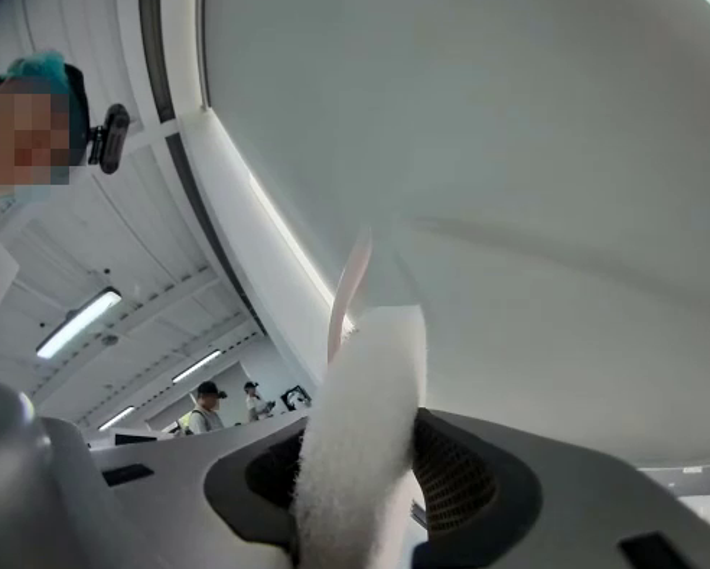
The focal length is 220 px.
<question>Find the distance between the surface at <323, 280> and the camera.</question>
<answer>70.6cm</answer>
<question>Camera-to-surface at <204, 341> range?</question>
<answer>399.0cm</answer>
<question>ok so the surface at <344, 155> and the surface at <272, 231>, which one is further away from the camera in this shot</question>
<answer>The surface at <272, 231></answer>
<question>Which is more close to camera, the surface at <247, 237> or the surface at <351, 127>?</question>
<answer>The surface at <351, 127></answer>
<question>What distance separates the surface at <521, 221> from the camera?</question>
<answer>17.2cm</answer>
